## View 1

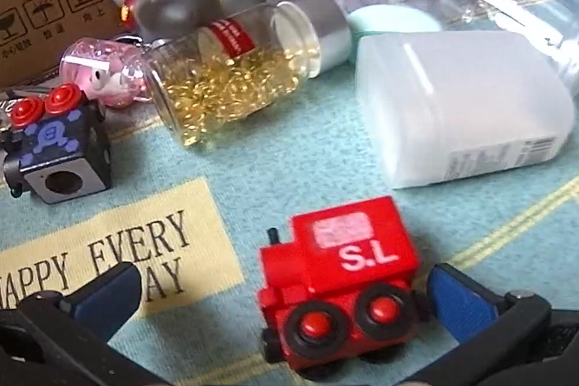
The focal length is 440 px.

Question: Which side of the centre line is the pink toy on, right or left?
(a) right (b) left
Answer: b

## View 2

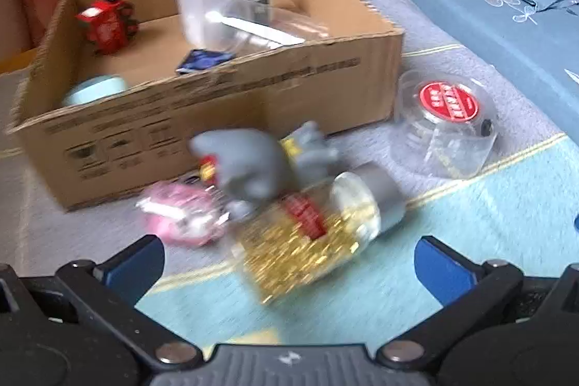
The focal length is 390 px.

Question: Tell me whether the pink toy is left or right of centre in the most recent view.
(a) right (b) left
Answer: b

